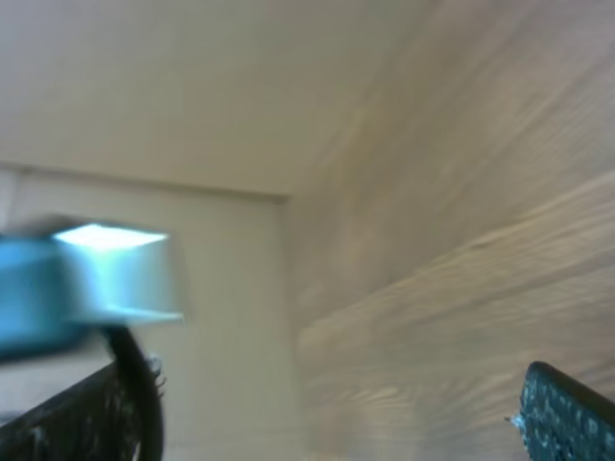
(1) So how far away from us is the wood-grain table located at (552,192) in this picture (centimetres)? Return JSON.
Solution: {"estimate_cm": 41.5}
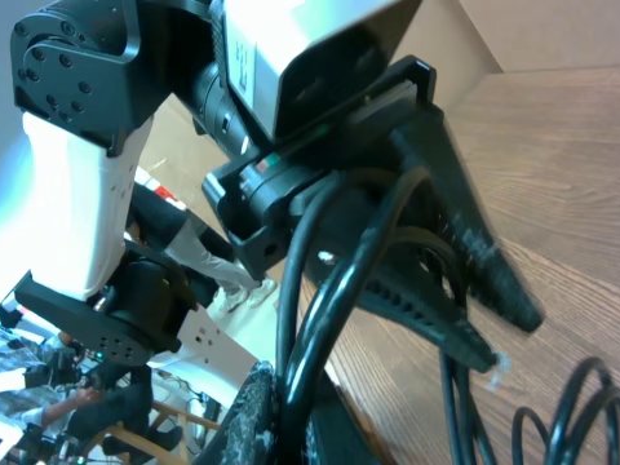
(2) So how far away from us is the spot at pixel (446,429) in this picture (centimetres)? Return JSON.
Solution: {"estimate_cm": 53.8}
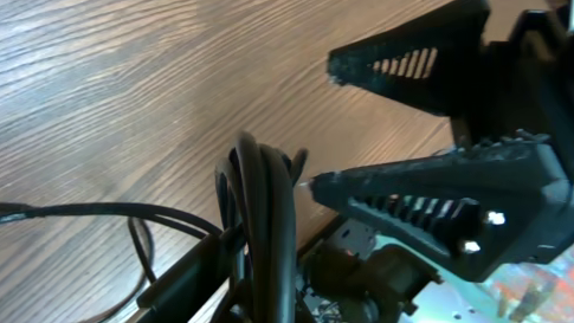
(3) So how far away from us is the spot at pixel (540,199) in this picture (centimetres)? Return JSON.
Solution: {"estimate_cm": 12.3}
